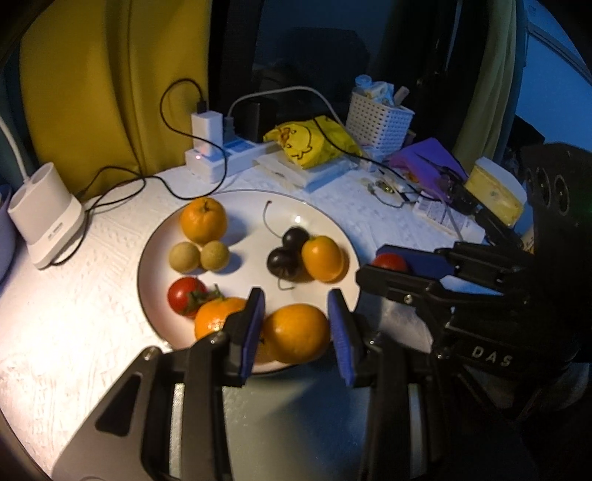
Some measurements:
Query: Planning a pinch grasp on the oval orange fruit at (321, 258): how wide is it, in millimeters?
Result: 34 millimeters
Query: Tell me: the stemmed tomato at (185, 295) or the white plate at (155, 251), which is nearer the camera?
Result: the stemmed tomato
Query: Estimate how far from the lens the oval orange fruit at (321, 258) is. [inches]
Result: 6.7 inches
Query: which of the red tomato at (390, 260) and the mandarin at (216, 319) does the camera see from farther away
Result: the red tomato
